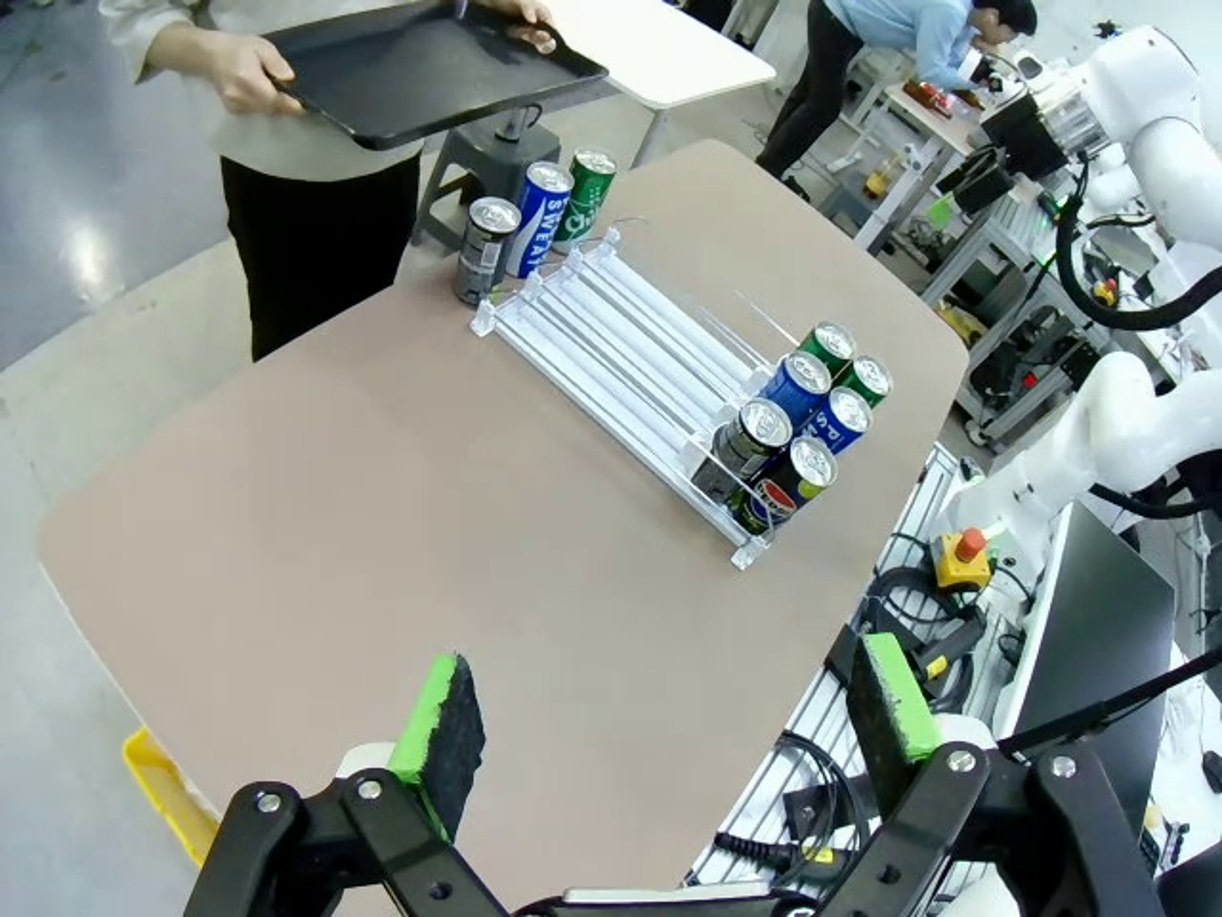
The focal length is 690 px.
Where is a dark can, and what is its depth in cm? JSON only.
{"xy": [757, 434], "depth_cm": 60.2}
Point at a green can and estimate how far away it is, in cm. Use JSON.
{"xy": [592, 167], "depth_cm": 72.7}
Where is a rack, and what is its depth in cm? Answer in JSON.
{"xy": [659, 373], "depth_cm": 76.4}
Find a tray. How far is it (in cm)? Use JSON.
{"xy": [396, 75], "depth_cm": 62.3}
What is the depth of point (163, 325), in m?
1.52
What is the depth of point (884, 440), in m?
0.86
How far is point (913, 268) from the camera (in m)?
2.85
